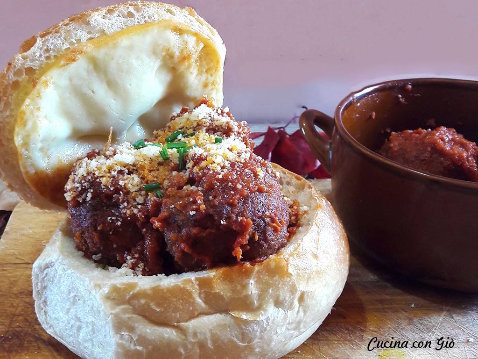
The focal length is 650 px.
Q: Measure the browned meatball at pixel [116, 234] for me, longest side.
A: approx. 4.6 centimetres
Q: Compute the real length of the melted cheese at pixel [114, 93].
A: approx. 8.7 centimetres
Q: The melted cheese at pixel [114, 93] from the browned meatball at pixel [116, 234], distance?
A: approx. 5.6 centimetres
